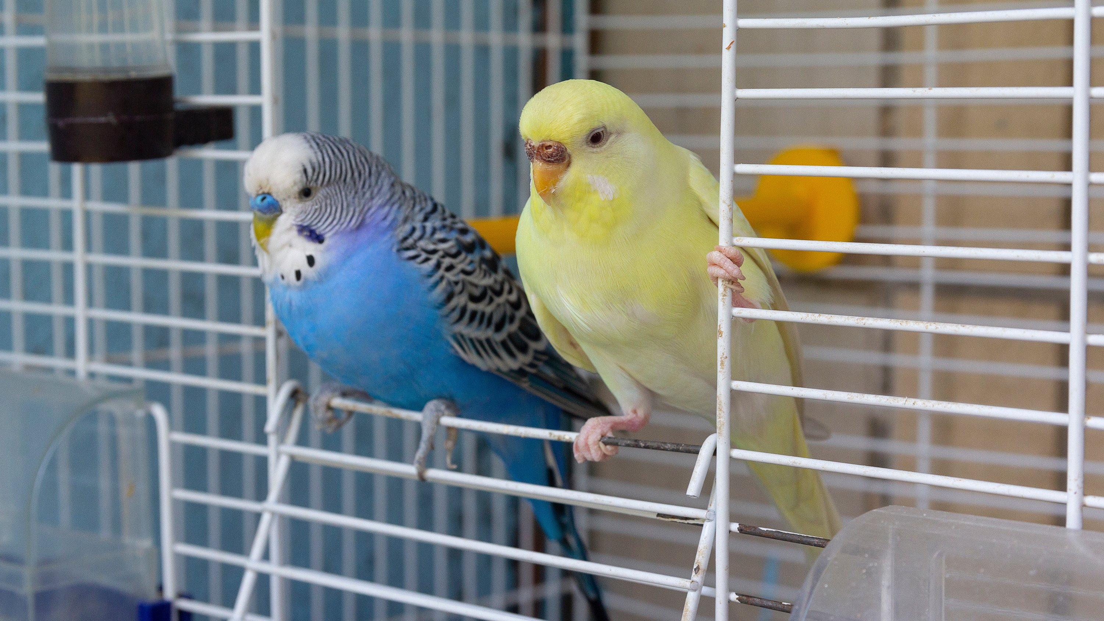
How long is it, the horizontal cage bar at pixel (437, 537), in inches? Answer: 5.5 inches
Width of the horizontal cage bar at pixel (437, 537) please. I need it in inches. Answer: 0.1 inches
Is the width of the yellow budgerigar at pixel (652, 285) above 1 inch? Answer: yes
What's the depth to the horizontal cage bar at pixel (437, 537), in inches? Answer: 16.5 inches
